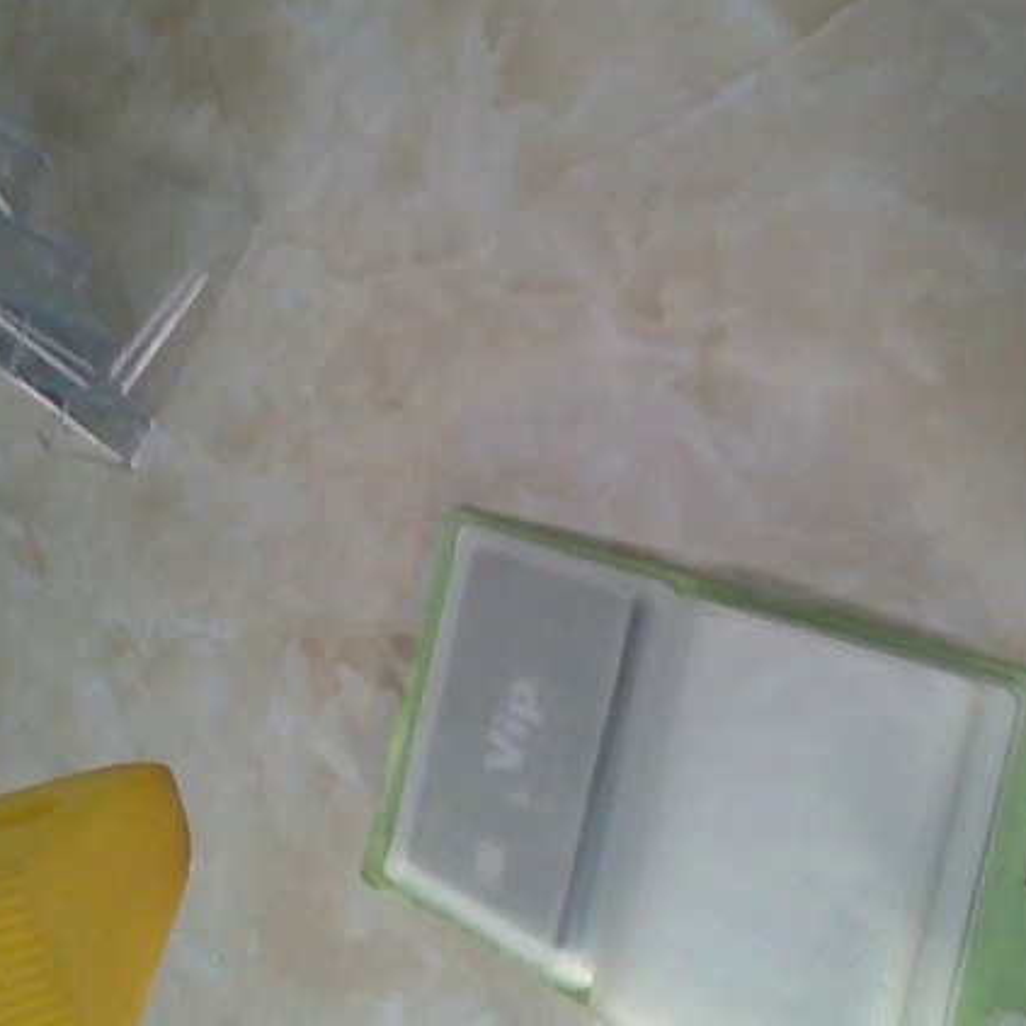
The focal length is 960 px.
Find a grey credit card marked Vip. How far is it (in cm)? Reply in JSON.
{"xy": [542, 631], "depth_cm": 23.7}
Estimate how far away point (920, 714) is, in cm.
19.4
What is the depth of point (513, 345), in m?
0.260
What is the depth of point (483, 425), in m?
0.262
